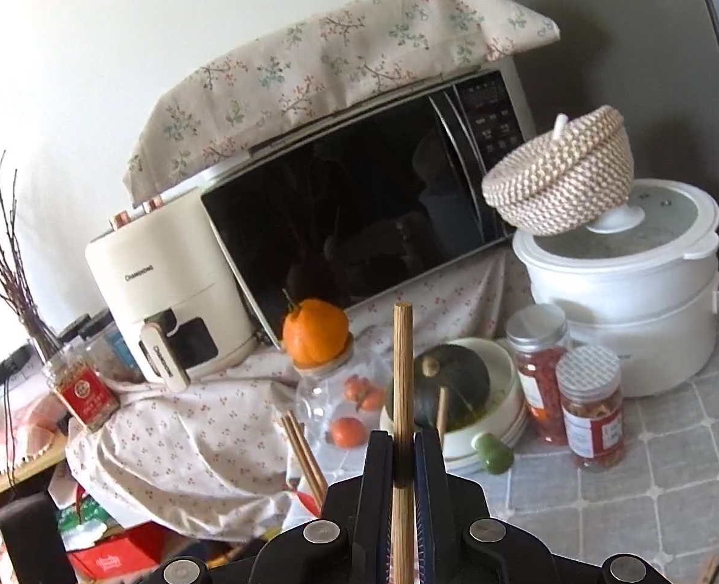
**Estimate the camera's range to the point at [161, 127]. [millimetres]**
490

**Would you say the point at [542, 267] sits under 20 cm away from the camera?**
No

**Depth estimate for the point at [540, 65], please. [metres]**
0.705

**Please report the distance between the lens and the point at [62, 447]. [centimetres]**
69.6

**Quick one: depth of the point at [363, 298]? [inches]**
25.5

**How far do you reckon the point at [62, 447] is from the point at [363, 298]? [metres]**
0.671

